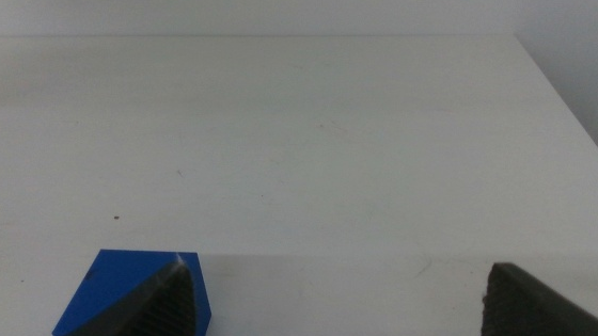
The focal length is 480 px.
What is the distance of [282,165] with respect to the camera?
1.308ft

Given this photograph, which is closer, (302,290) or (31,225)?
(302,290)

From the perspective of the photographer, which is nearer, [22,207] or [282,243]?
[282,243]

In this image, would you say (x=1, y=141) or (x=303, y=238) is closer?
(x=303, y=238)

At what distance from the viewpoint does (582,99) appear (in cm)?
65.8

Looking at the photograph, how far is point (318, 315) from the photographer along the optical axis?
279mm

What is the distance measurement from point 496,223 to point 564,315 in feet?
0.858

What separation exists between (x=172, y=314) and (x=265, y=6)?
55.4cm

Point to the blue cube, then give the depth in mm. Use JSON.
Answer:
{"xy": [114, 276], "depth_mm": 245}

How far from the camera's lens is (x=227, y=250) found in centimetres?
32.3

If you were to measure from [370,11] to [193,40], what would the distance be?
0.226 m

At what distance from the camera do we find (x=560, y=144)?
0.408 meters

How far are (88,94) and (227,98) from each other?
5.71 inches

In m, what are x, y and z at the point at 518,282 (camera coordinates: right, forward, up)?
(0.046, 0.101, -0.024)

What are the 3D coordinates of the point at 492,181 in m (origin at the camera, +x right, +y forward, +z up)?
(0.150, 0.370, -0.011)

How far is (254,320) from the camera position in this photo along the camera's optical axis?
10.95 inches

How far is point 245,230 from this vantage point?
0.338m

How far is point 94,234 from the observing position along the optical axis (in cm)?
34.1
